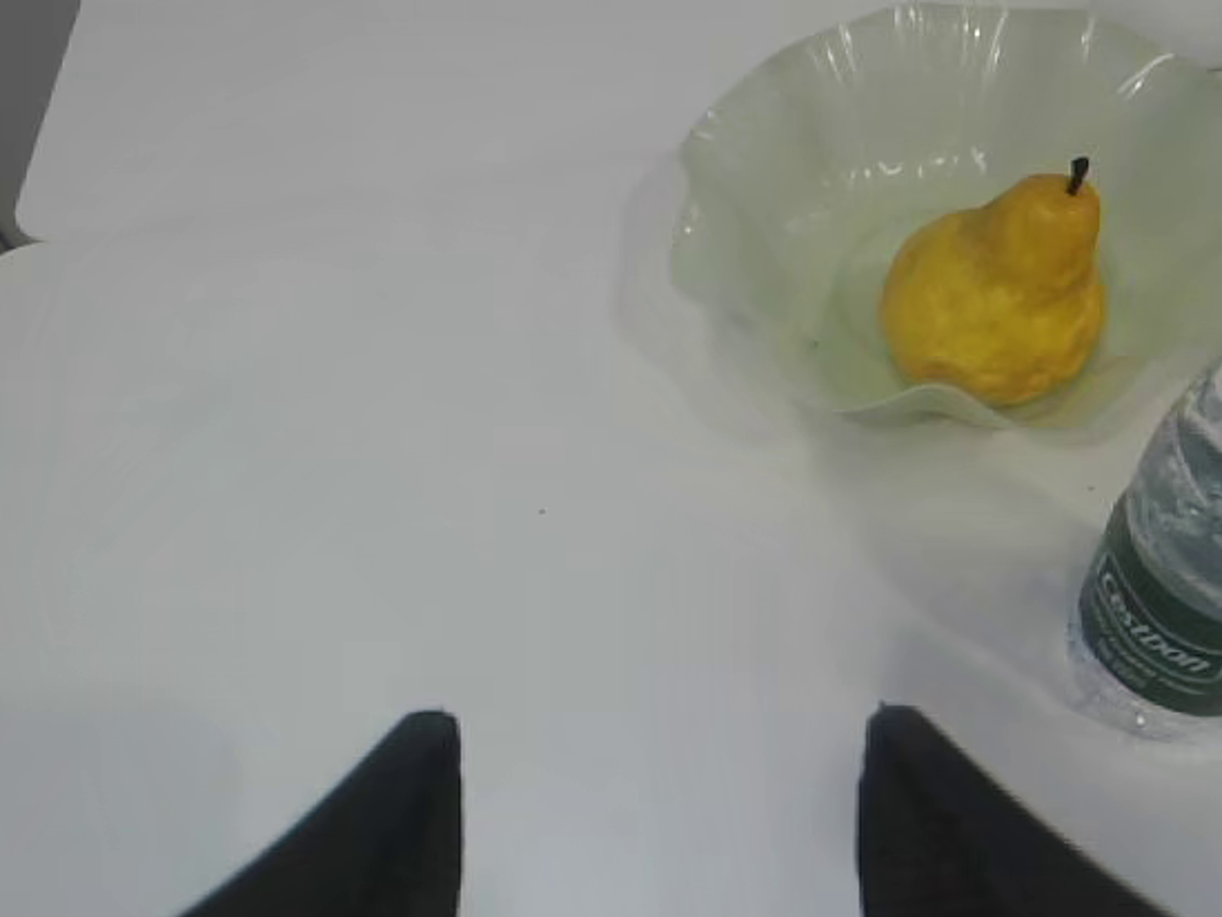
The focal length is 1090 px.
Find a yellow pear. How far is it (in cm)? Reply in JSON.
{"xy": [996, 294], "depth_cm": 35.5}
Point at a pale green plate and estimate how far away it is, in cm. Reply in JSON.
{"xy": [900, 116], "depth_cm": 46.5}
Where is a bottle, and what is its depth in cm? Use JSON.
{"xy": [1218, 579], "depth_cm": 25.3}
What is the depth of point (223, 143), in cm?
54.1
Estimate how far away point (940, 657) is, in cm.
35.1
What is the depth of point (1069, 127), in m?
0.451
